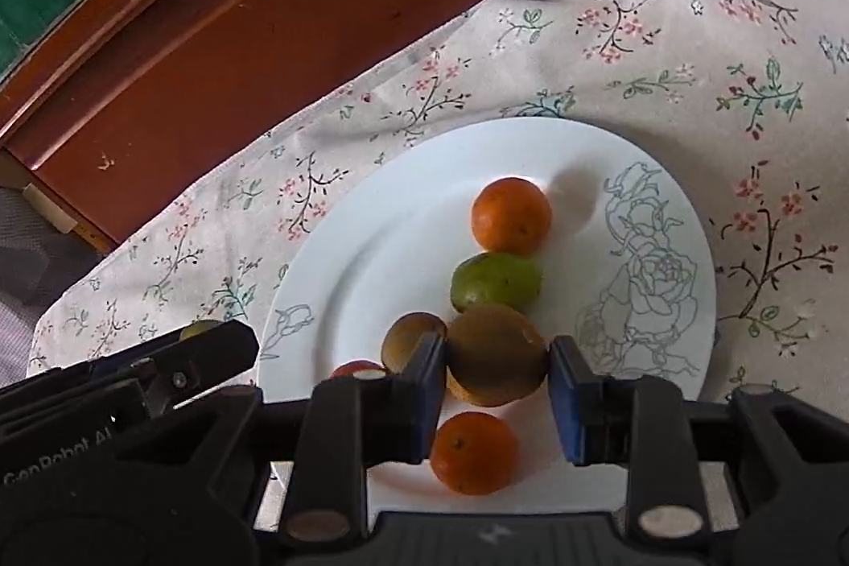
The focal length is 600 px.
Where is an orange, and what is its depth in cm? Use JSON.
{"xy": [512, 209], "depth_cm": 23.6}
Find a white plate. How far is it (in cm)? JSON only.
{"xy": [628, 278], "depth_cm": 22.3}
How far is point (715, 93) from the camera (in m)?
0.253
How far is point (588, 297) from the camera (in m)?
0.229
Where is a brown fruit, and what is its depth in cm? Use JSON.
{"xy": [494, 344], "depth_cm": 13.7}
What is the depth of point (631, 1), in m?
0.317
